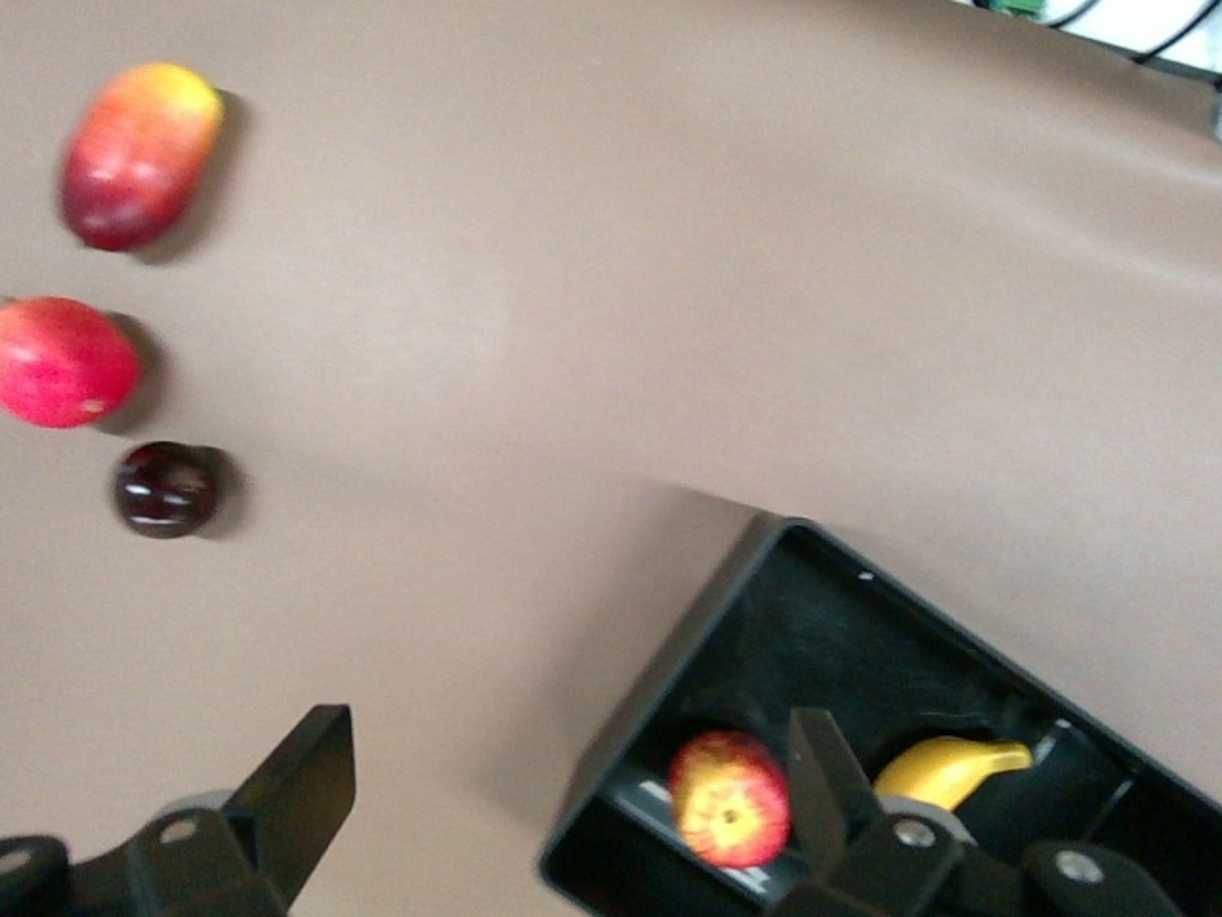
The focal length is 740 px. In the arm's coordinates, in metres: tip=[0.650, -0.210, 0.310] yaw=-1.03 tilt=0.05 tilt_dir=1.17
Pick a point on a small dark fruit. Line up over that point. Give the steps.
Small dark fruit: pixel (165, 488)
Where the gripper would land: (616, 539)
Error right in the image ≈ -0.269 m
Error up in the image ≈ 0.040 m
Image right, in the arm's axes = (cos(yaw), sin(yaw)) = (cos(-1.03), sin(-1.03)) = (0.515, -0.857)
Image up, in the arm's axes = (-sin(yaw), cos(yaw)) = (0.857, 0.515)
Move = error right × image right + error up × image up = -0.269 × (0.515, -0.857) + 0.040 × (0.857, 0.515) = (-0.104, 0.251) m
Goal = tip + move = (0.650, -0.210) + (-0.104, 0.251) = (0.546, 0.041) m
Length of the move = √((-0.104)² + 0.251²) = 0.272 m
Lined up before moving (within 0.02 m)? 0.272 ≥ 0.02, so no
